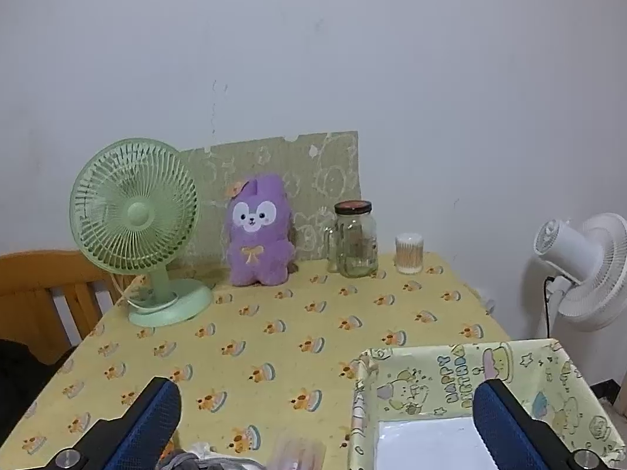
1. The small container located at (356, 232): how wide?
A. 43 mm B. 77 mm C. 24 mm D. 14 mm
B. 77 mm
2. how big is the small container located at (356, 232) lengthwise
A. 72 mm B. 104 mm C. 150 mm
C. 150 mm
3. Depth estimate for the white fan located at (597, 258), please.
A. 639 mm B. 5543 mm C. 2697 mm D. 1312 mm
A. 639 mm
